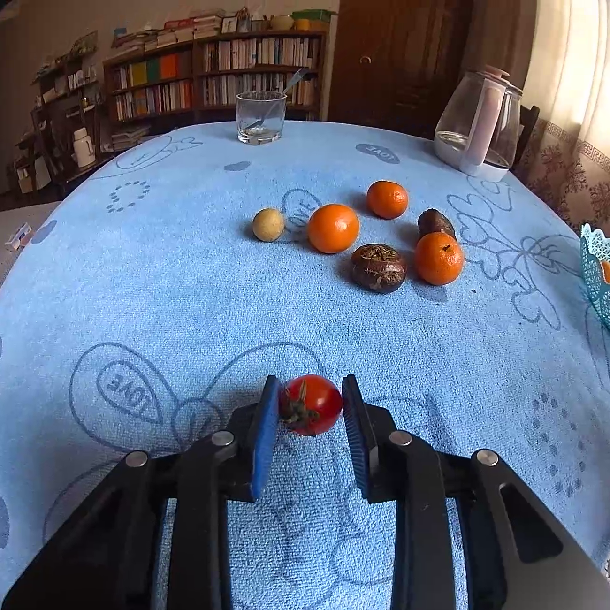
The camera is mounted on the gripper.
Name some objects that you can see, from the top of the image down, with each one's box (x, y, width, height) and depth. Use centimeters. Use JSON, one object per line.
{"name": "glass pitcher", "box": [435, 66, 86, 116], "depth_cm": 30.4}
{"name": "clear drinking glass", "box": [236, 91, 51, 54], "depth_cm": 34.2}
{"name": "small yellow fruit", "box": [252, 208, 33, 34], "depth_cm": 20.7}
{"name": "brown mushroom", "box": [418, 208, 38, 31], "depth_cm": 21.8}
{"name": "brown mushroom", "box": [351, 244, 56, 49], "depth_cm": 18.2}

